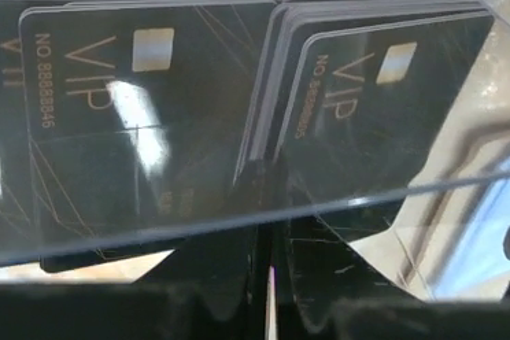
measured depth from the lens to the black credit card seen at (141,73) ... 5.2 in
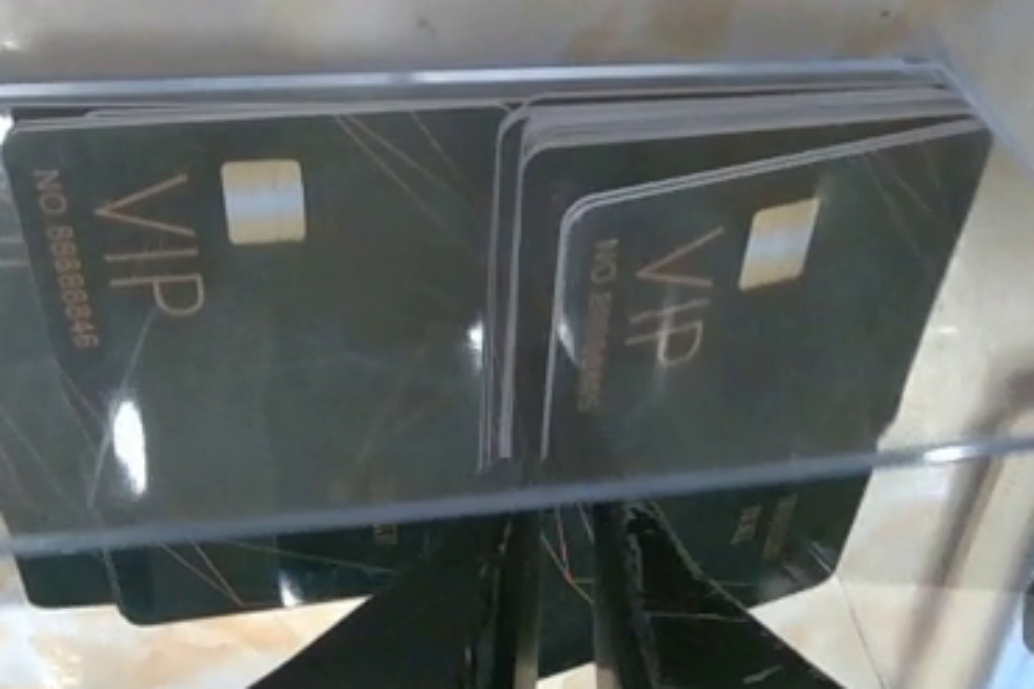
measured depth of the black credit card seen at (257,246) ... 5.3 in
